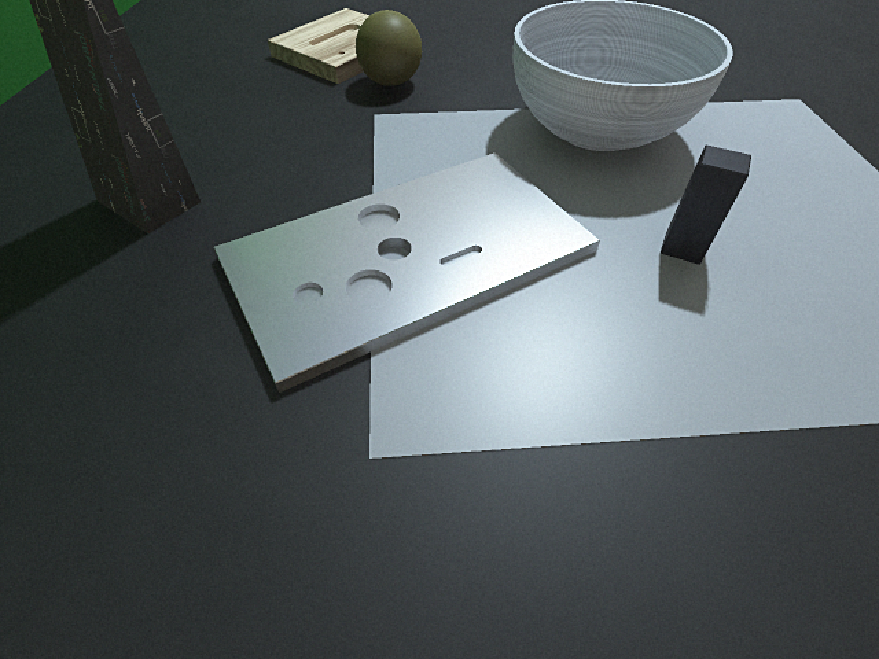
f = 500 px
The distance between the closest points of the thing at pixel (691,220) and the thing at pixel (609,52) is 57mm.
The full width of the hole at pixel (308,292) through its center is 16mm.
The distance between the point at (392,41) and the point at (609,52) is 180mm.
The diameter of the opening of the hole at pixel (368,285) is 26mm.
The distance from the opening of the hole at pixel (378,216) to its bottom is 6mm.
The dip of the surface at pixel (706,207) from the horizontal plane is 90 degrees.
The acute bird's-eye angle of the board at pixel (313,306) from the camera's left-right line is 30 degrees.
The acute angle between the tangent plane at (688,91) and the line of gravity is 1 degree.
